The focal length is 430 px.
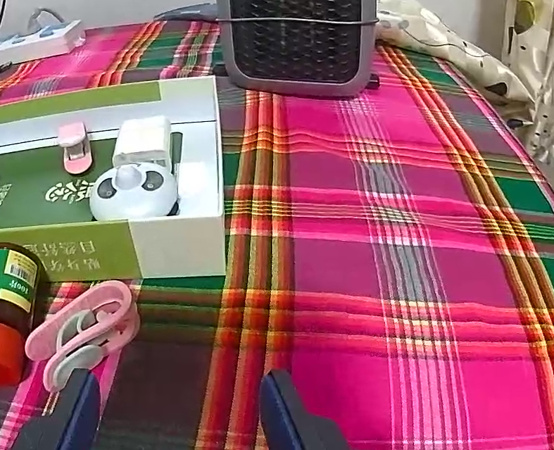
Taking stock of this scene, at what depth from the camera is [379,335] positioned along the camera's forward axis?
17.0 cm

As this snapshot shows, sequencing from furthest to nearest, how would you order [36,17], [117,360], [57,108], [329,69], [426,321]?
1. [36,17]
2. [329,69]
3. [57,108]
4. [426,321]
5. [117,360]

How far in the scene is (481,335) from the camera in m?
0.172

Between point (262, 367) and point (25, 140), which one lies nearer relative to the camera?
point (262, 367)

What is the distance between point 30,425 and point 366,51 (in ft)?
1.016

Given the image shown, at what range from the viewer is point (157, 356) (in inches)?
6.19

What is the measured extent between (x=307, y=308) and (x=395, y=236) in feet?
0.216

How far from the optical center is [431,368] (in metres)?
0.160

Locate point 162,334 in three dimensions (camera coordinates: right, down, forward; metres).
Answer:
(-0.045, 0.044, 0.165)

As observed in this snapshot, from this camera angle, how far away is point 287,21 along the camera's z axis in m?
0.289

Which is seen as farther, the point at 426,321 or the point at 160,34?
the point at 160,34

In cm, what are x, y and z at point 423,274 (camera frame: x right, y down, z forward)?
(7.0, 2.1, 19.7)

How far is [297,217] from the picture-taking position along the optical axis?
222mm

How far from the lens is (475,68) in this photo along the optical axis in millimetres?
466

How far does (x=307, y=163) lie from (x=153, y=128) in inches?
3.74

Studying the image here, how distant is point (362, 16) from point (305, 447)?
287mm

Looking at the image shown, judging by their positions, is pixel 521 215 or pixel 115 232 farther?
pixel 521 215

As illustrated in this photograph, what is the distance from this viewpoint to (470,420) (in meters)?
0.142

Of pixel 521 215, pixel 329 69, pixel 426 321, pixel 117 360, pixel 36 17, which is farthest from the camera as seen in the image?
pixel 36 17

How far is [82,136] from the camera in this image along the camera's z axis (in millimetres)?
233

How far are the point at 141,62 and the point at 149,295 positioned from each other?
0.310 m

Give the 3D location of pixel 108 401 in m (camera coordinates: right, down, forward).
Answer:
(-0.060, 0.065, 0.141)

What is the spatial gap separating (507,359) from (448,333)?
1.21 inches
